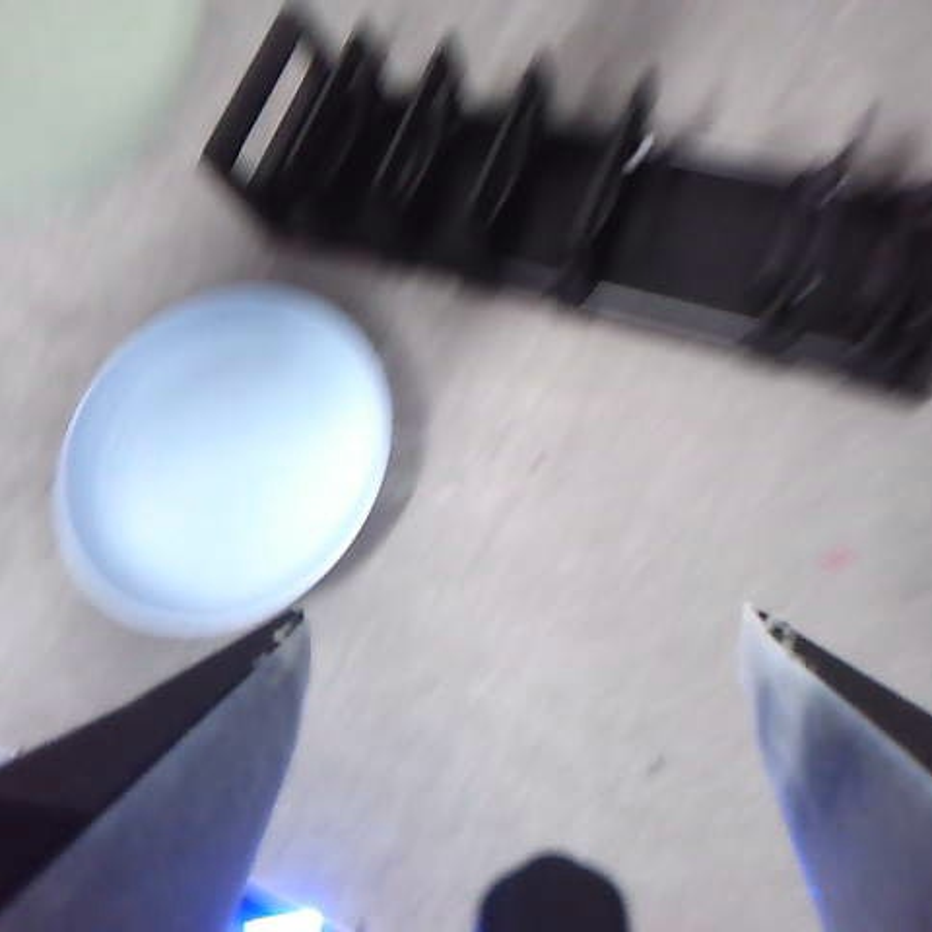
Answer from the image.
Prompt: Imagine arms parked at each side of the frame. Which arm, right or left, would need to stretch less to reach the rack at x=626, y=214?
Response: right

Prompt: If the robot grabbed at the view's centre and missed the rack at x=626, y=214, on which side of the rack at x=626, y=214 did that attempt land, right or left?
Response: left

